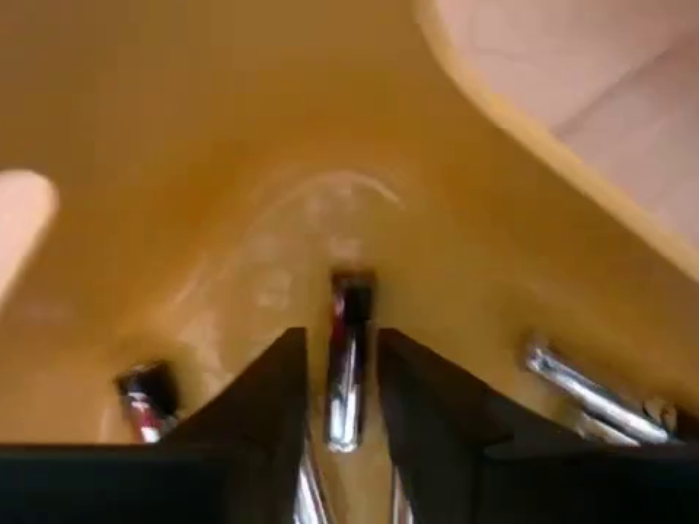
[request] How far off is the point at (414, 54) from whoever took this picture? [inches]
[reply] 4.1
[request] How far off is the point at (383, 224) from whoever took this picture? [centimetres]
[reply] 11.0
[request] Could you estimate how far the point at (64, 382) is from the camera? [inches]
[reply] 4.3
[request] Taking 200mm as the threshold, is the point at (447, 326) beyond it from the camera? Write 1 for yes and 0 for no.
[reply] 0
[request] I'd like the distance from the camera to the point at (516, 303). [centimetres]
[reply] 10.9
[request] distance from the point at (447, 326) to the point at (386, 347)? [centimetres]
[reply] 2.1
